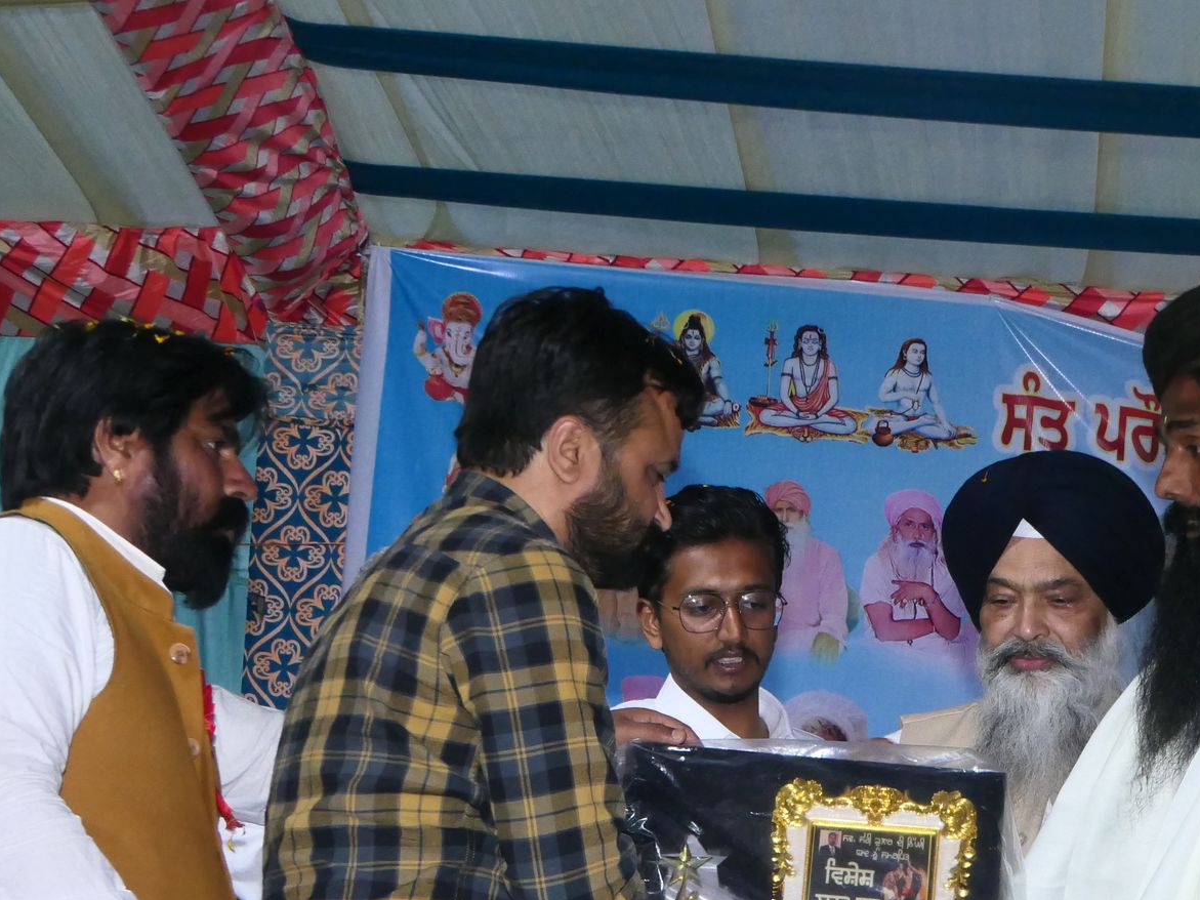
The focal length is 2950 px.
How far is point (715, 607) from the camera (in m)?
3.461
